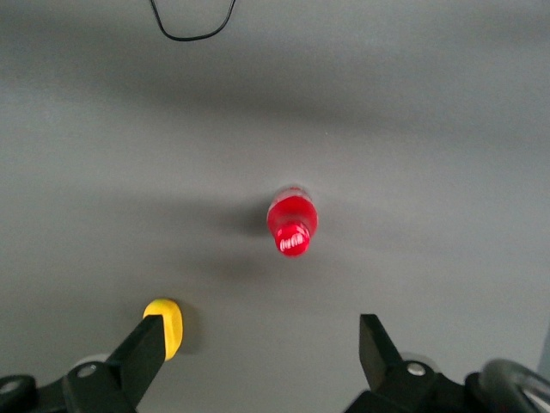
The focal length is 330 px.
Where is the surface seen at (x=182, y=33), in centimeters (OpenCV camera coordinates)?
(-12.0, -21.6, 40.9)

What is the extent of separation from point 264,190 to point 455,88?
27.3 centimetres

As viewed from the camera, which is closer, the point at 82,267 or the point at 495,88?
the point at 495,88

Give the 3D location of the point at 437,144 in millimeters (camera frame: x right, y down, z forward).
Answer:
(204, -79, 423)

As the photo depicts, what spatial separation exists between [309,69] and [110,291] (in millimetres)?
406

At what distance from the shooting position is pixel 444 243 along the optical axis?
443 mm

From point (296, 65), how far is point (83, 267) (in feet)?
1.305

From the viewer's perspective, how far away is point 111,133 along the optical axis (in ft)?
1.413

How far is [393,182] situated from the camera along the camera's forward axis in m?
0.432

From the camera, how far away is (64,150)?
43.6 cm

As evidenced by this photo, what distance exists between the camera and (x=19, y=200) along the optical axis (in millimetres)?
448

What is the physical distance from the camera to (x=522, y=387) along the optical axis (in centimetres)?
11.8

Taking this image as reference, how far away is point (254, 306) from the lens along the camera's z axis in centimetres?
46.5

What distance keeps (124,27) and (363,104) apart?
1.034 ft

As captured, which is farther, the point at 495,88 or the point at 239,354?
the point at 239,354

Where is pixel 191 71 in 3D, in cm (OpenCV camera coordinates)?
(-11.1, -17.0, 41.6)

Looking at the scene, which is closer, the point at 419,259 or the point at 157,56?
the point at 157,56

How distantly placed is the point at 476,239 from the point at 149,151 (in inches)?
17.71

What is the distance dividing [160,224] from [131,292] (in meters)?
0.109

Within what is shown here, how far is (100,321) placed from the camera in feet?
1.556

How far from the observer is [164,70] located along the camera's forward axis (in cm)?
41.6
